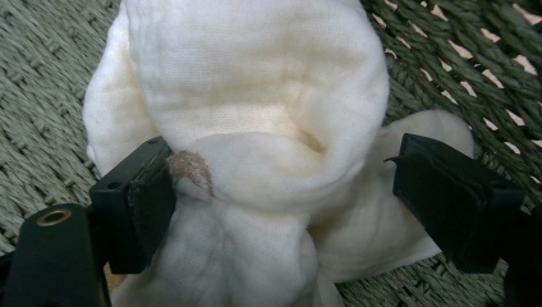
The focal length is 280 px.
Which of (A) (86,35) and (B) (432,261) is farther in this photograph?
(A) (86,35)

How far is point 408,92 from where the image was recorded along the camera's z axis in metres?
0.117

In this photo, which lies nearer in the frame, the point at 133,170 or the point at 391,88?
the point at 133,170

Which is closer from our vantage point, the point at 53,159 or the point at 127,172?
the point at 127,172

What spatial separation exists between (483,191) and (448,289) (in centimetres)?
6.8

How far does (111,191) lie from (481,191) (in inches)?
3.28

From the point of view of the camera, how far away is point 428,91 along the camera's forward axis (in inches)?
4.50

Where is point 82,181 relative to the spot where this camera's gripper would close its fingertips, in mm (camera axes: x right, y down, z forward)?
(-88, 9, 2)

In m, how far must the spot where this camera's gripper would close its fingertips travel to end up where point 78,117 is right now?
0.093

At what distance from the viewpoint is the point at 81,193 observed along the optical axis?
0.373 ft

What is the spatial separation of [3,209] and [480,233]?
0.166 metres

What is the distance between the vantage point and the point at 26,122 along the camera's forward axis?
116 mm

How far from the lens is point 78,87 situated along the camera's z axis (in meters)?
0.117

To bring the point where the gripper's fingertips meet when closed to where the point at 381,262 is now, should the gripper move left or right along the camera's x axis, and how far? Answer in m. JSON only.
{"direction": "right", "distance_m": 0.026}

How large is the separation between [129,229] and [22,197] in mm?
85

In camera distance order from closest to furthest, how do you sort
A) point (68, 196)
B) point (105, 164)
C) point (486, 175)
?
point (486, 175), point (105, 164), point (68, 196)

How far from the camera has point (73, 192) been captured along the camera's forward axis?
4.48 inches

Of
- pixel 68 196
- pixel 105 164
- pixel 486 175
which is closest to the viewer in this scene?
pixel 486 175

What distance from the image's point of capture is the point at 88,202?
114 mm

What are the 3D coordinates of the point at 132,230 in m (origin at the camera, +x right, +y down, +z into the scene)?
(-0.033, 0.018, 0.065)

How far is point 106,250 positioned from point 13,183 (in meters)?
0.083

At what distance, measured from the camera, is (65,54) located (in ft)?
0.388

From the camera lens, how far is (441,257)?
99mm

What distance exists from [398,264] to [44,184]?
0.140 m

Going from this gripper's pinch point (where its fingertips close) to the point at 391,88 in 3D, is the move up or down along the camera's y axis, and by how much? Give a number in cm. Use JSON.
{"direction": "up", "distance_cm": 2.9}

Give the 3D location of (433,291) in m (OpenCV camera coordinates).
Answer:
(0.062, 0.053, 0.105)

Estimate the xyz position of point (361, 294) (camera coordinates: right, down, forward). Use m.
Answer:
(0.031, 0.049, 0.096)
